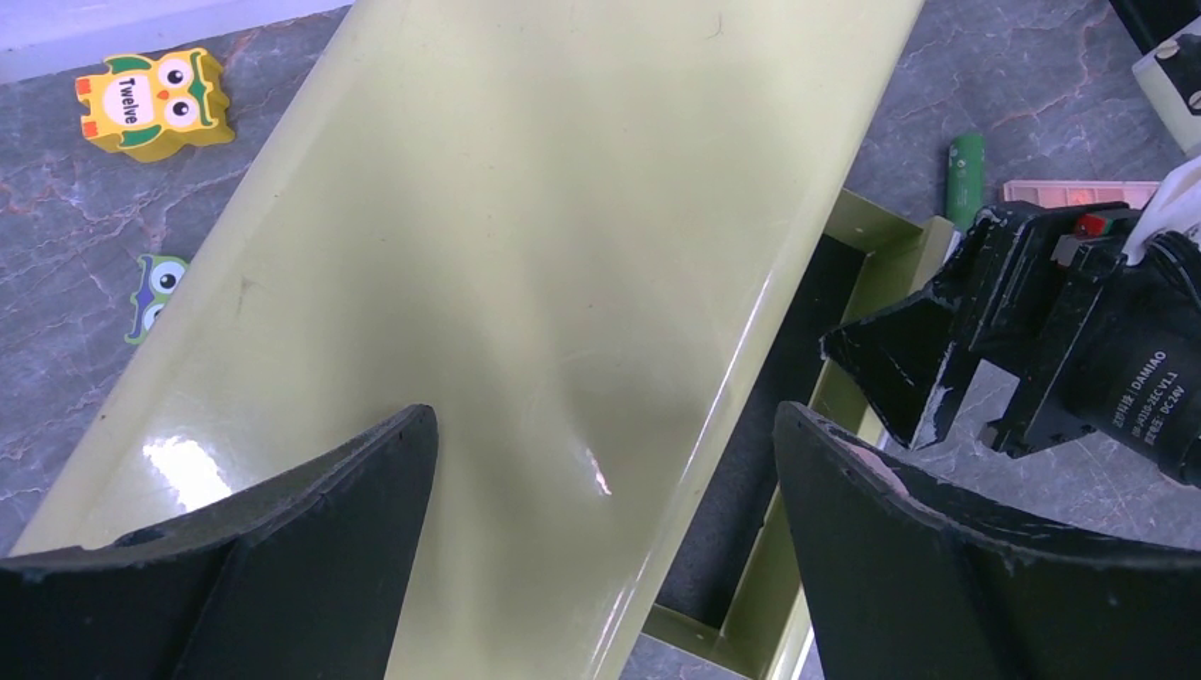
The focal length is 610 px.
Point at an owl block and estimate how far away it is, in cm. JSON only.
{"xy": [156, 102], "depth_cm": 33.0}
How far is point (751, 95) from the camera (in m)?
0.177
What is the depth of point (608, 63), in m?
0.167
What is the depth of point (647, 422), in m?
0.166
